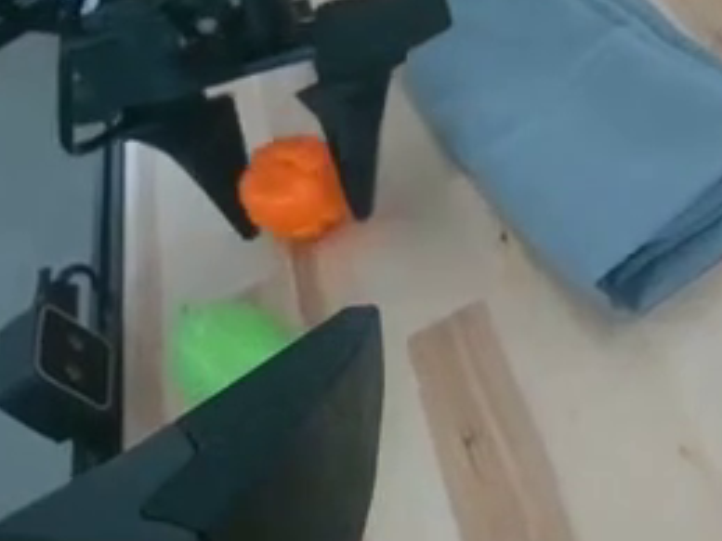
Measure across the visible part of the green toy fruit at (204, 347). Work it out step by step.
Physical size ~ 4.3 cm
Endpoints: (172, 368), (263, 310)
Size in pixels = sqrt((263 - 172)**2 + (368 - 310)**2) = 108 px
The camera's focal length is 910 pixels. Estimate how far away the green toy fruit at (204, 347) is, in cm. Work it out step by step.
Distance from the camera = focal length * physical size / size in pixels = 910 * 4.3 / 108 = 36.2 cm
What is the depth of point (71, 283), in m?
0.470
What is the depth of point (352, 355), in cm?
8.8
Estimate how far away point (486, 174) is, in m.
0.409
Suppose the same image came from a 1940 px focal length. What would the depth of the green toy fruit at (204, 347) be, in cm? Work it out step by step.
Distance from the camera = focal length * physical size / size in pixels = 1940 * 4.3 / 108 = 77.2 cm
